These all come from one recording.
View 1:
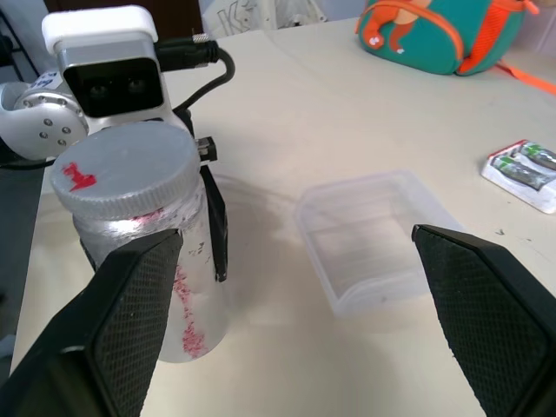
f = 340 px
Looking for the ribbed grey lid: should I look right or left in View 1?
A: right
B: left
B
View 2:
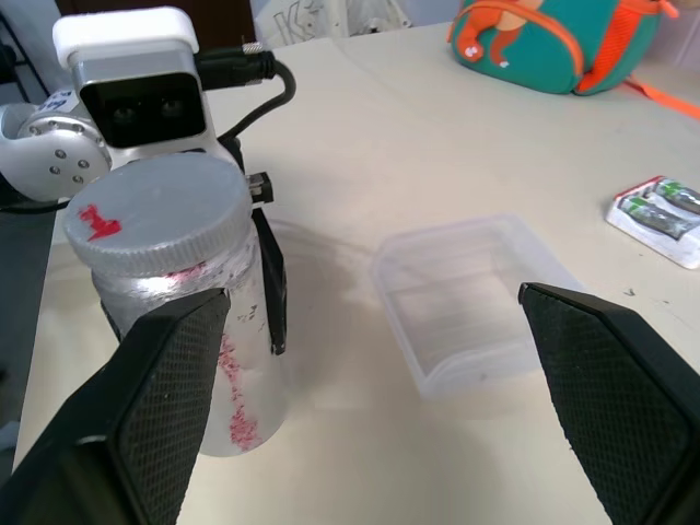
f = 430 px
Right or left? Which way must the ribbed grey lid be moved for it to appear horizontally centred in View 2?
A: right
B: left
A
